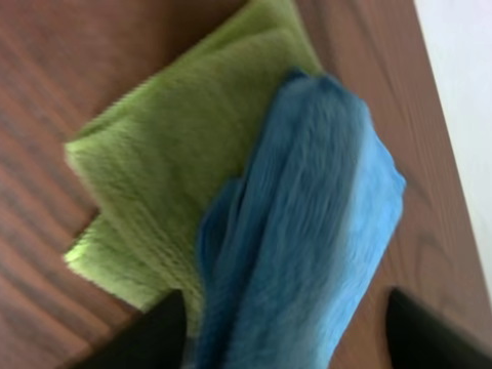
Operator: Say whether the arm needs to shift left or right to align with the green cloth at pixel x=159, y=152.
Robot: Left
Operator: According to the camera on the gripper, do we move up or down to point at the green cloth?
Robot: Up
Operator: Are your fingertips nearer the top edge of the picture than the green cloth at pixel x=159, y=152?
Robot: No
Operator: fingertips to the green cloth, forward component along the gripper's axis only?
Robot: Approx. 7.2 cm
